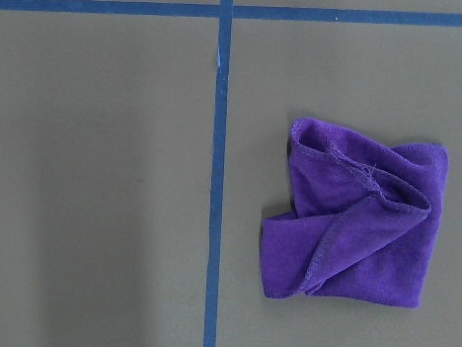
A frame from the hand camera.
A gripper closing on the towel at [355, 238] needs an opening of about 11 centimeters.
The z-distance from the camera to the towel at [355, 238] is 33 centimeters.
